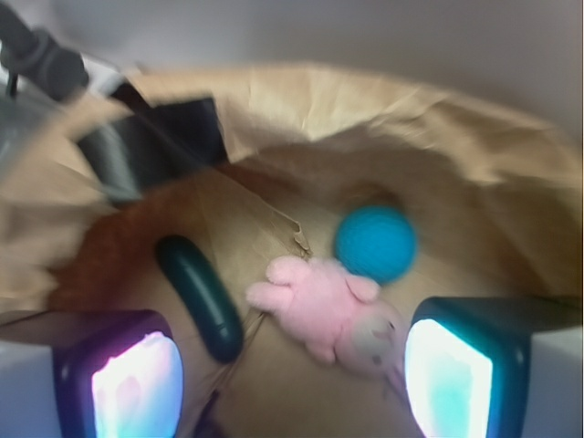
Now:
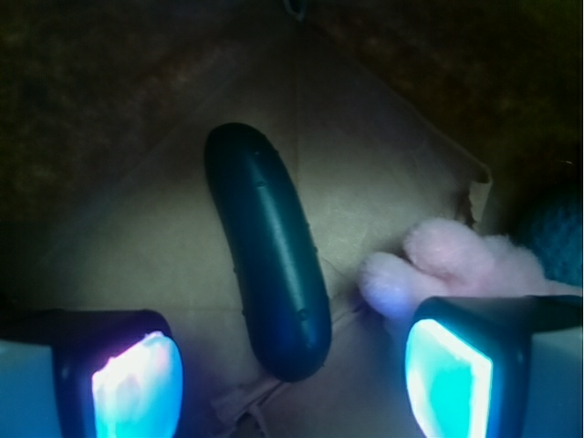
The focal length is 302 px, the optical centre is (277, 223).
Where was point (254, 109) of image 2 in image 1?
[177, 218]
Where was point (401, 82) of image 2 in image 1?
[255, 178]
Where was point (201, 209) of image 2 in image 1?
[163, 284]
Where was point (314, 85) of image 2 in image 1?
[208, 194]
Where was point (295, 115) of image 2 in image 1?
[201, 215]
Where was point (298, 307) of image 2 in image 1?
[218, 322]
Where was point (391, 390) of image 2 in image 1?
[295, 355]
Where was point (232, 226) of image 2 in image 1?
[179, 291]
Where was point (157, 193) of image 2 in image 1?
[136, 283]
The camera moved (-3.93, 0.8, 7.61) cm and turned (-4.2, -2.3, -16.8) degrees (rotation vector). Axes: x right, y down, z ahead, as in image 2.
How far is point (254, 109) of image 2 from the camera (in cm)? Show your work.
Match in image 1: (177, 218)
Lens distortion: small
With the camera's turn undone = (177, 218) rotated by (4.2, 2.3, 16.8) degrees = (198, 169)
Disparity in y = 169 − 109 = 60 px
Pixels from centre = 169 − 223 = -54 px
Depth = (focal length × move down − pixels from centre × move ahead) ÷ disparity = (302 × 0.8 − (-54) × 7.61) ÷ 60 = (241.6 − (-410.94)) ÷ 60 = 652.54 ÷ 60 = 10.9 cm
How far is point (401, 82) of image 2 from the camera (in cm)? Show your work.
Match in image 1: (255, 178)
Lens distortion: small
With the camera's turn undone = (255, 178) rotated by (4.2, 2.3, 16.8) degrees = (284, 153)
Disparity in x = 284 − 401 = -117 px
Pixels from centre = 284 − 277 = 7 px
Depth = (focal length × move right − pixels from centre × move ahead) ÷ disparity = (302 × (-3.93) − 7 × 7.61) ÷ (-117) = (-1186.86 − 53.27) ÷ (-117) = -1240.13 ÷ (-117) = 10.6 cm
